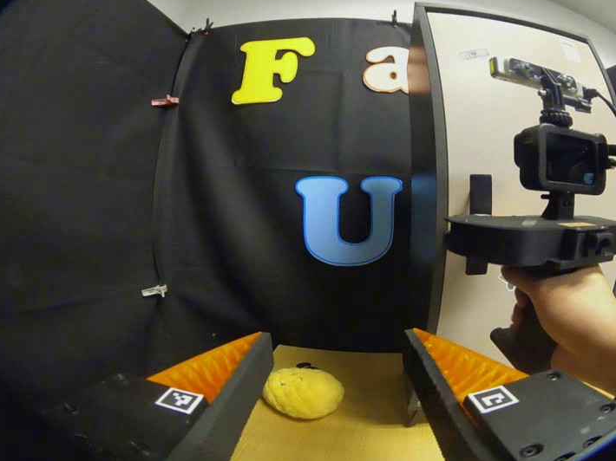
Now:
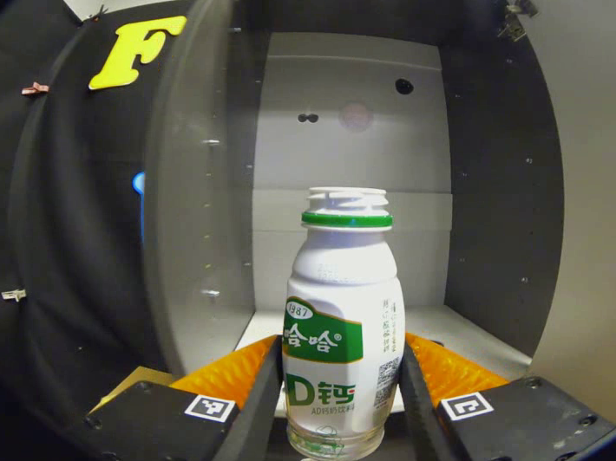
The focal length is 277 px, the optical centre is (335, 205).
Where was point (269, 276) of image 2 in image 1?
hidden
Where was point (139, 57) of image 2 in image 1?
[277, 76]
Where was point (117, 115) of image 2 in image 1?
[271, 128]
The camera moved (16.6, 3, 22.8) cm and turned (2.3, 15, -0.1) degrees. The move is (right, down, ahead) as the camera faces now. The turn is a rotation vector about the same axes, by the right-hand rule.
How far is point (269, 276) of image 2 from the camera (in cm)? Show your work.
In image 1: hidden, so can't triangulate
Estimated depth ≈ 45.2 cm
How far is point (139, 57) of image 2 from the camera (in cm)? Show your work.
In image 1: (277, 76)
Lens distortion: too large to triangulate
Estimated depth ≈ 54.1 cm
